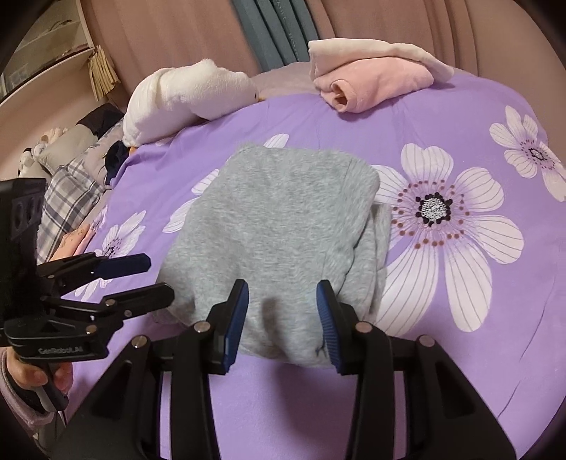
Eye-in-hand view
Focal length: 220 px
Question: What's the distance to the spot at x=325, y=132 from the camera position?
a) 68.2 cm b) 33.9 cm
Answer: b

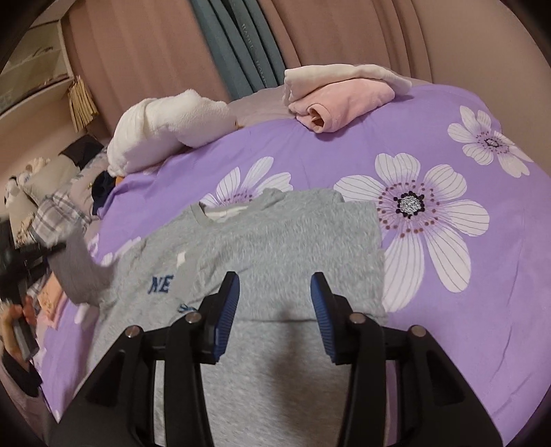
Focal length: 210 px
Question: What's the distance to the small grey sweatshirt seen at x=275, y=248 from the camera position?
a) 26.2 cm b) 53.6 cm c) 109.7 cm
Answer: a

